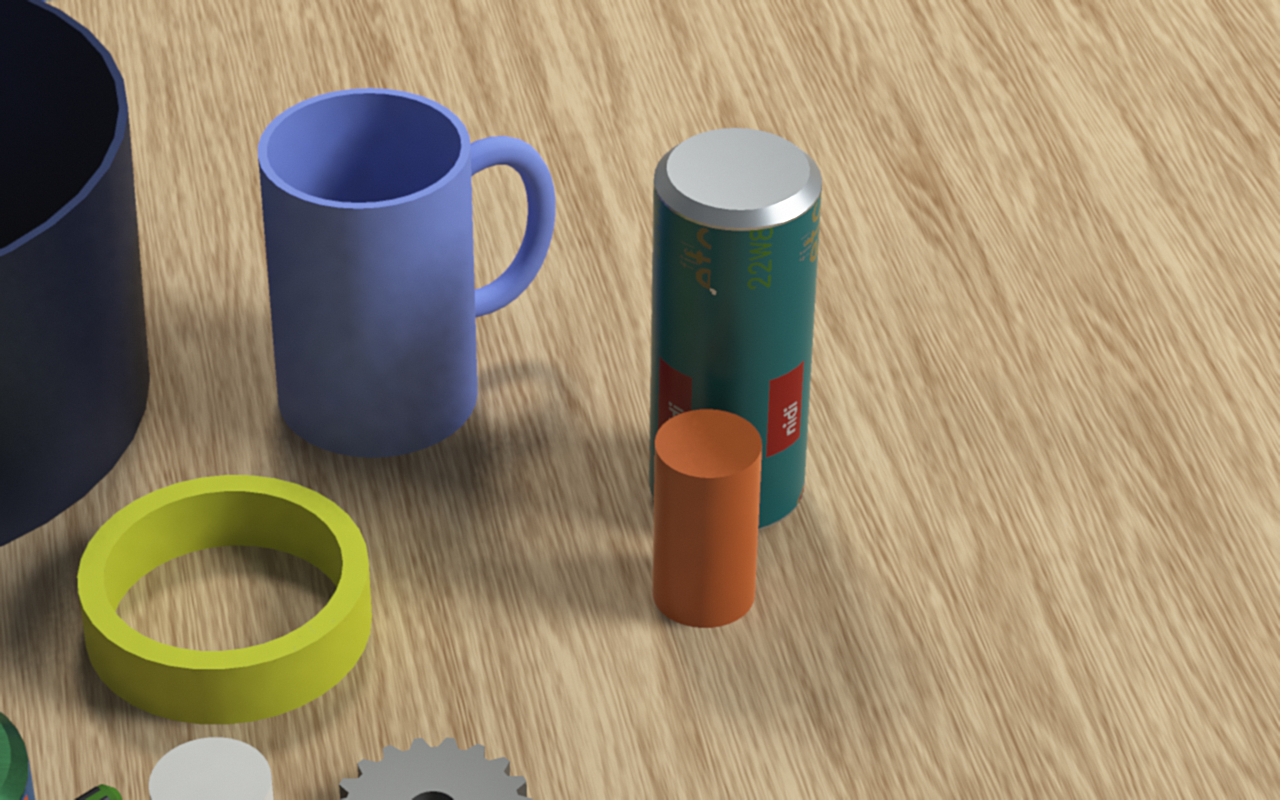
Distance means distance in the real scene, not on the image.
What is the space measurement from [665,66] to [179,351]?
10.21 inches

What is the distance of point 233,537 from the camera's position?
1.03 metres

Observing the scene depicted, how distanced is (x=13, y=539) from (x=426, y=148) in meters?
0.19

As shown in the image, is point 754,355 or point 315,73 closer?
point 754,355

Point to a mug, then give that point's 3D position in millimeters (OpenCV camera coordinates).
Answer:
[383, 265], at (-84, -44, 1016)

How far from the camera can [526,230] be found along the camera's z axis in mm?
1089

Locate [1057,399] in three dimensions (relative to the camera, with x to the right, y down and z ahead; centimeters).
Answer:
(14.8, 0.0, 109.6)

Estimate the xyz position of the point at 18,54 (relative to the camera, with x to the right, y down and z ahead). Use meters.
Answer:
(-0.220, -0.123, 1.097)

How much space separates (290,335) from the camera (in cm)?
104.8

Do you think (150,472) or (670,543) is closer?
(670,543)

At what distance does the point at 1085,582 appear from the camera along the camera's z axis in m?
1.02

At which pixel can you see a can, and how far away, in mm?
(737, 295), 969 mm

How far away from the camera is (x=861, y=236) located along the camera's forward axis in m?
1.17

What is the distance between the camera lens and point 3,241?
3.790 feet

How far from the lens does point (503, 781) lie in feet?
3.05

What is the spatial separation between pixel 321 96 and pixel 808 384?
0.19 m

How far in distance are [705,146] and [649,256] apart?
183mm

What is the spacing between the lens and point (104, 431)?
3.436 feet

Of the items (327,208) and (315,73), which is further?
(315,73)
